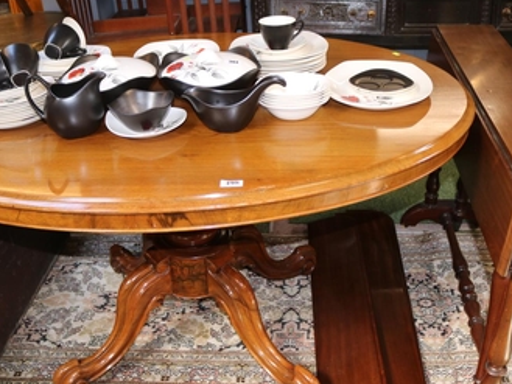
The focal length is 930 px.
[request] What is the length of the white plate near column 377, row 100 at its widest or tallest, whichever is longer?
[reply] 0.23 metres
[request] For my lab report, what is the width of the black cup near column 280, row 30?
[reply] 0.10 metres
[request] How far is the black cup near column 280, row 30 to the white plate near column 377, row 100?
[reply] 0.31 metres
